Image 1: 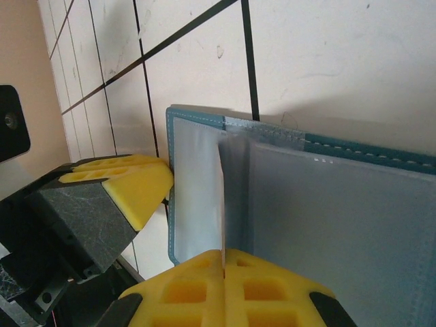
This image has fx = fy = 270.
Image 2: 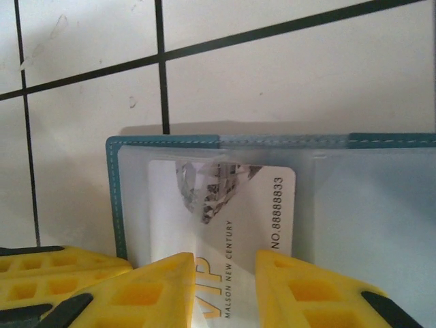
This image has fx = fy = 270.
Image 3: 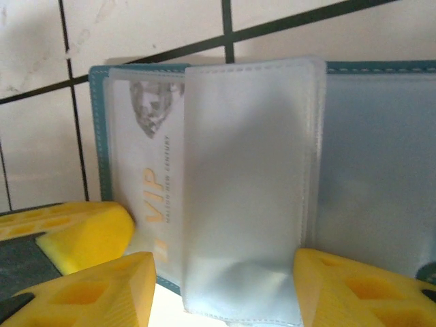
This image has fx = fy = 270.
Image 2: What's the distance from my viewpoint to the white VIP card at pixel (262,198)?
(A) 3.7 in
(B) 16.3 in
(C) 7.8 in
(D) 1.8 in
(A)
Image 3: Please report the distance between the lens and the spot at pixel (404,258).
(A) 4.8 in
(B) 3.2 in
(B)
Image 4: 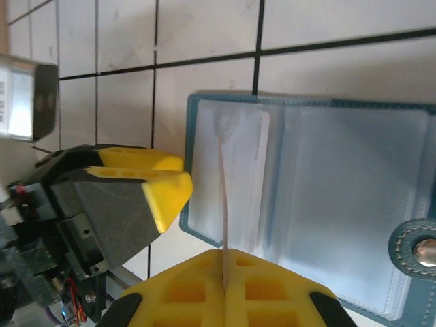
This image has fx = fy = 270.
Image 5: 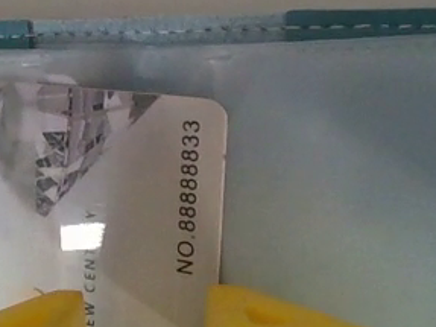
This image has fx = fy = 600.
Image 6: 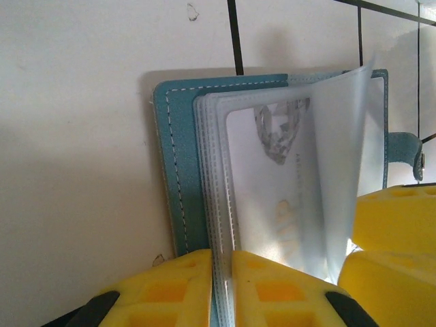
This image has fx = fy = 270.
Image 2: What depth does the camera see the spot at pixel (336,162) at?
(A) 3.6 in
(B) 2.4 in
(A)
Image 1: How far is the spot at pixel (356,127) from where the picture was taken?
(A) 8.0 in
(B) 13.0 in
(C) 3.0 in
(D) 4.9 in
(C)
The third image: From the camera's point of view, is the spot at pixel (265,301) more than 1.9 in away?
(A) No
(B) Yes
(B)
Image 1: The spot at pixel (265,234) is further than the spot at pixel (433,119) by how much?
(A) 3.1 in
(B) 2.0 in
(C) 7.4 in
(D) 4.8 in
(B)
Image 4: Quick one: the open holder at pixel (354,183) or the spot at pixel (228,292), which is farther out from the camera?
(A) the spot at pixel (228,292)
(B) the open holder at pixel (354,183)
(B)
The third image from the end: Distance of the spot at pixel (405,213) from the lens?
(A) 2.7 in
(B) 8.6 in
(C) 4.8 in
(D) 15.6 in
(C)
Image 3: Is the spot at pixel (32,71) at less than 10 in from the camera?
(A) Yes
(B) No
(A)
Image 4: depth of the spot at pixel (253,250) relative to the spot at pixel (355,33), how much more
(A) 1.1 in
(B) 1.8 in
(B)
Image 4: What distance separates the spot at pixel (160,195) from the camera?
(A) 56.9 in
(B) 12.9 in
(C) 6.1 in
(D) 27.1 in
(C)
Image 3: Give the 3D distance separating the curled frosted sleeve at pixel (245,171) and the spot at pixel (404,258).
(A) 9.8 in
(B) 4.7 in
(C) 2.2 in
(C)
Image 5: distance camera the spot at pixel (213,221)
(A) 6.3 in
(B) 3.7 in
(B)
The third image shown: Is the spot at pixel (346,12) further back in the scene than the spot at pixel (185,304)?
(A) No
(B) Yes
(A)
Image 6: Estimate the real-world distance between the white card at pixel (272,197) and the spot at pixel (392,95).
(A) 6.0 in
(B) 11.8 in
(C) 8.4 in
(A)
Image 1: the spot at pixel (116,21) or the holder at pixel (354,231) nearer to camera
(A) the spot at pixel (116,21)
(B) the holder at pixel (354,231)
(B)
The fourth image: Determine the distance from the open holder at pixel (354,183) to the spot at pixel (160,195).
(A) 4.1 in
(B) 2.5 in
(A)
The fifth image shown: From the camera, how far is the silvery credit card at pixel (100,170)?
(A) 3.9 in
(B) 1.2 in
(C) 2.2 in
(A)
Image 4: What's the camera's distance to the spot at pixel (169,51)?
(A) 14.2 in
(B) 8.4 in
(B)
